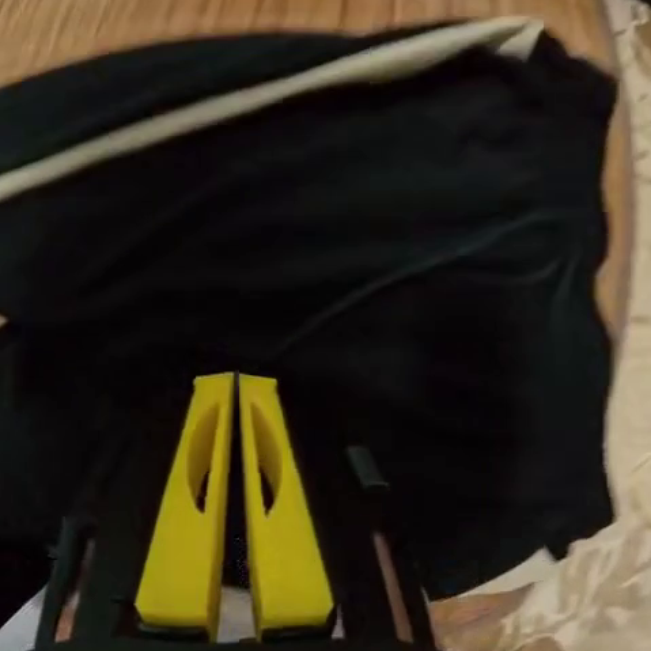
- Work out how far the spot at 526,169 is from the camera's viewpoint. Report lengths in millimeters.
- Estimated at 246 mm.
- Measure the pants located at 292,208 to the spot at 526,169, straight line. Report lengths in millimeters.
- My estimate is 168 mm.
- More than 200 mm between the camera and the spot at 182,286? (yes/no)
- yes
